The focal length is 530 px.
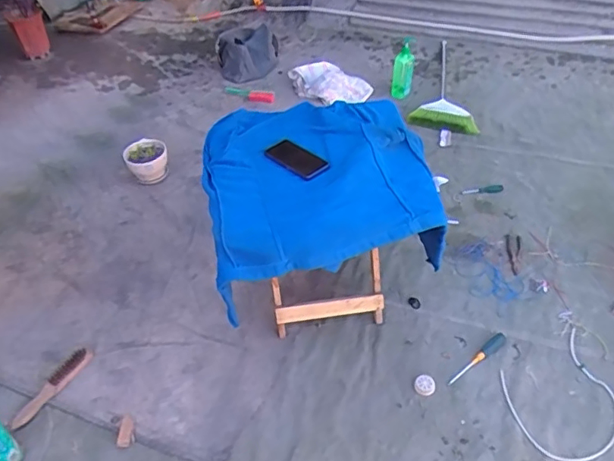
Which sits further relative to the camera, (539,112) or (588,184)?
(539,112)

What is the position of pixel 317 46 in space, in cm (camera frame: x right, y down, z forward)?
(4.3, -76.8, 223.3)

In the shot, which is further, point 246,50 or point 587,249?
point 246,50

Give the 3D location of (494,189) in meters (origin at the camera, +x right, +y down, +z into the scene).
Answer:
(0.606, -0.131, 1.726)

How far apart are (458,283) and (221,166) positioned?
762mm

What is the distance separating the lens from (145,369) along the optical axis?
4.851 ft

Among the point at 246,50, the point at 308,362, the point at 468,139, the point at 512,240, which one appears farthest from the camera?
the point at 246,50

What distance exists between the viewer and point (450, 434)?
4.123ft

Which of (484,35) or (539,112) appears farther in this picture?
(484,35)

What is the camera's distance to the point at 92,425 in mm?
1361

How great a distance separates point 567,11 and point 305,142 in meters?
1.564

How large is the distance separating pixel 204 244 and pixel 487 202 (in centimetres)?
91.5

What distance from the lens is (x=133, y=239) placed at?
180.8 centimetres

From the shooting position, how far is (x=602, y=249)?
1.535m

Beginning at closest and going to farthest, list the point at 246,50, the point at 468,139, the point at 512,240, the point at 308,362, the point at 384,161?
1. the point at 384,161
2. the point at 308,362
3. the point at 512,240
4. the point at 468,139
5. the point at 246,50

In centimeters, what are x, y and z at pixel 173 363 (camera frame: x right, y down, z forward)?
(-36.8, 36.8, 147.9)

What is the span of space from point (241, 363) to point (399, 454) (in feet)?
1.522

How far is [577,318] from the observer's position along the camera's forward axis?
4.666ft

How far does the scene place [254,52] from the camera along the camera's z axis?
2.114 m

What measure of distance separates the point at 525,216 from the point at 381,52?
0.952 m

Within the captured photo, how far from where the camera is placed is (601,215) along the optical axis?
1.619 meters

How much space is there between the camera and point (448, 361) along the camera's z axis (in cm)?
137.7

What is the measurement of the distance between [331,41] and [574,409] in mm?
1627
